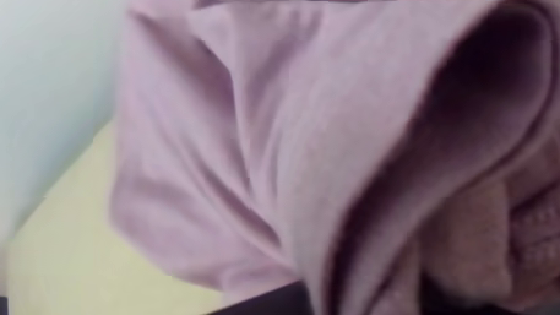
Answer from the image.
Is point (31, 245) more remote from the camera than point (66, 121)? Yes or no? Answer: Yes.
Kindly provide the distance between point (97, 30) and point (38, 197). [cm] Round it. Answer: 52
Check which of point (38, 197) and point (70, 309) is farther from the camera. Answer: point (38, 197)
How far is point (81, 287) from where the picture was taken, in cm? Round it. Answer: 52
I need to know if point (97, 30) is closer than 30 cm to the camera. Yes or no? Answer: No.
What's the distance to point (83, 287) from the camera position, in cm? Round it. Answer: 52
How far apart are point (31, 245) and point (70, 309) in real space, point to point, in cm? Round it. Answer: 30
